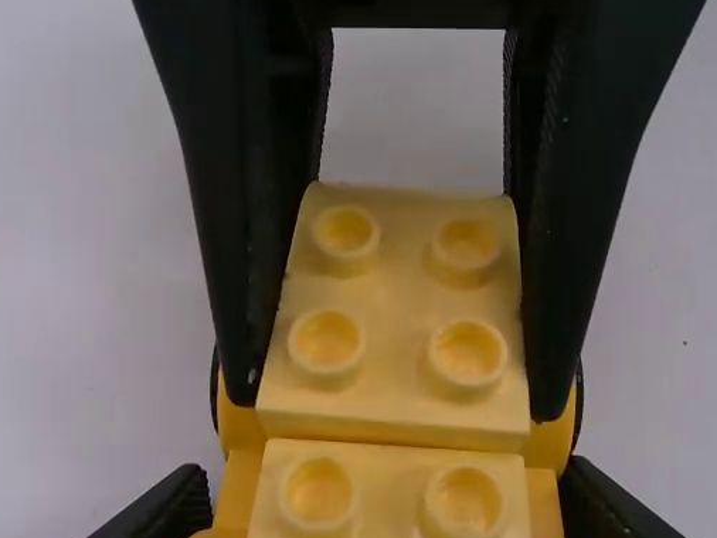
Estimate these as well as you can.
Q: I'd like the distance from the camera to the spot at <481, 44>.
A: Approx. 0.213m
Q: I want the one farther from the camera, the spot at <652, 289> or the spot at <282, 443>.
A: The spot at <652, 289>
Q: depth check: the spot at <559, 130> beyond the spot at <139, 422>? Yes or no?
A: No
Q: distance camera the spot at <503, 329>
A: Approx. 0.069m
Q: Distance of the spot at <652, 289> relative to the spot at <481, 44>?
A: Approx. 0.123m
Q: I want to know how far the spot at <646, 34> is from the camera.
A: Approx. 0.055m
